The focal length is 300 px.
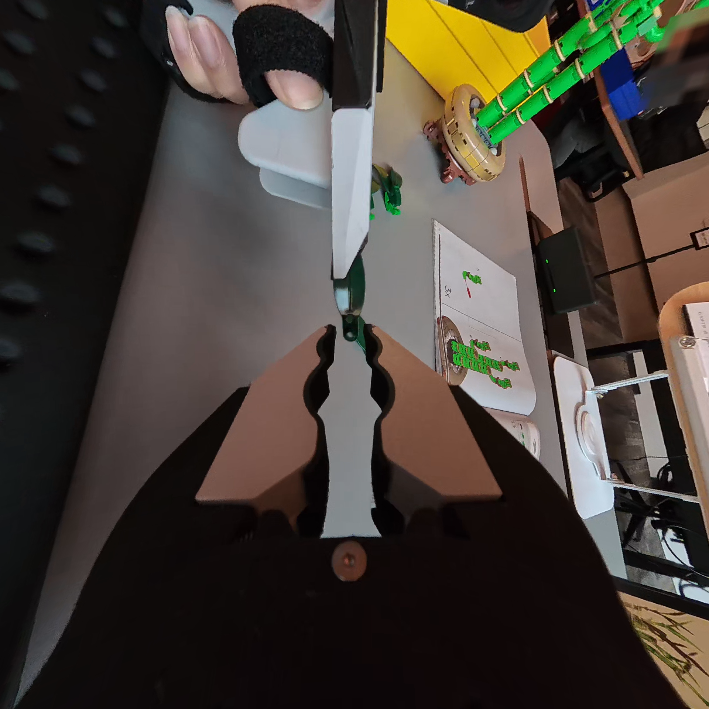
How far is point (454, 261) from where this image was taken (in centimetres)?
33.5

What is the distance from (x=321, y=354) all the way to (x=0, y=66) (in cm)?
17.2

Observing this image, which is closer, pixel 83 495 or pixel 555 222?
pixel 83 495

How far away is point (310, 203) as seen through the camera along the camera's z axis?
6.17 inches

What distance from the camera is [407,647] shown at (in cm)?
4.1

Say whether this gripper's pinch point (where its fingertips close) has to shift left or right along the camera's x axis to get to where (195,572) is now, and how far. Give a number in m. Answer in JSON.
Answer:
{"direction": "left", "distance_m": 0.025}

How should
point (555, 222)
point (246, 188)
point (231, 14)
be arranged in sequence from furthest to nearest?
1. point (555, 222)
2. point (246, 188)
3. point (231, 14)

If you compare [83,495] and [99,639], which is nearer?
[99,639]

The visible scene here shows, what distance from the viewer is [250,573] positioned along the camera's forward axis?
0.159ft

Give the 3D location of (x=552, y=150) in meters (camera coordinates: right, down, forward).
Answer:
(1.465, -1.508, 2.199)

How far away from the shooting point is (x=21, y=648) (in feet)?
0.330

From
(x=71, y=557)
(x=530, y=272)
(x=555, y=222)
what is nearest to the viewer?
(x=71, y=557)

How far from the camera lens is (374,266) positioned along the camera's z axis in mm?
257

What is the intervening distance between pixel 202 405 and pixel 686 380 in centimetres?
47.3

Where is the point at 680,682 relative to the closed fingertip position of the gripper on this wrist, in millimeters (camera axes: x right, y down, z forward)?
(270, 283, 92)

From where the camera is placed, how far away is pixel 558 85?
0.912 feet

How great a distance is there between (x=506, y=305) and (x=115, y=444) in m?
0.417

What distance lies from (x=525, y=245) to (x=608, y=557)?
0.480m

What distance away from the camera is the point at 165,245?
16.2cm

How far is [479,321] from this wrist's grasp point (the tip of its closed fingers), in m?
0.240

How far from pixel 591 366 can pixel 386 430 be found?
11.430 ft

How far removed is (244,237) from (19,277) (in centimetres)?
10.7

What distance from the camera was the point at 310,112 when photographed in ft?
0.416

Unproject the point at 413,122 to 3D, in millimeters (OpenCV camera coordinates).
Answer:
(68, -267, 342)

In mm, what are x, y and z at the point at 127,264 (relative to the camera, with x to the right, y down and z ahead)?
(-113, -45, 148)

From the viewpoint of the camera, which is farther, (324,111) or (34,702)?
(324,111)

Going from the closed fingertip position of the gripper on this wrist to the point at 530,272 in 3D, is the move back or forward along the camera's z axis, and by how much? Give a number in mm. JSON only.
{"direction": "forward", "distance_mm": 312}
